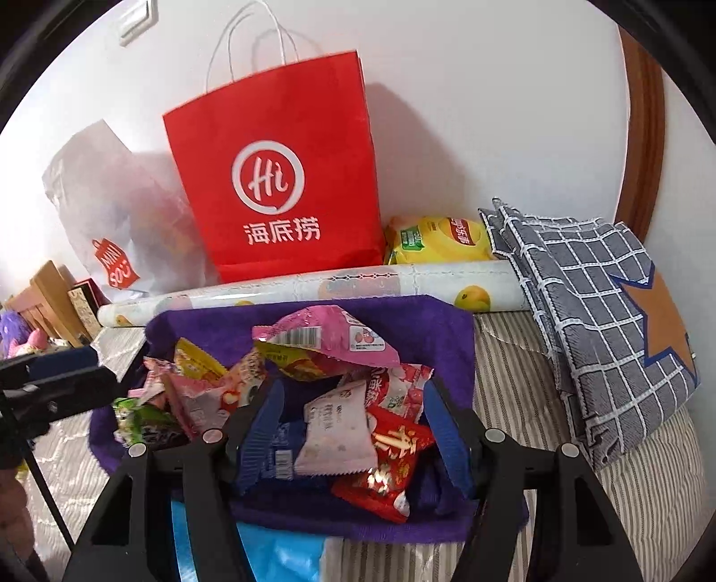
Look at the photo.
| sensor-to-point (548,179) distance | 0.311 m. |
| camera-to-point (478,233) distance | 0.337 m. |
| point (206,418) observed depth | 0.169 m. |
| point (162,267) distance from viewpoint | 0.314 m. |
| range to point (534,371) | 0.218 m. |
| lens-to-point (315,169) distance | 0.245 m. |
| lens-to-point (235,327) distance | 0.291 m. |
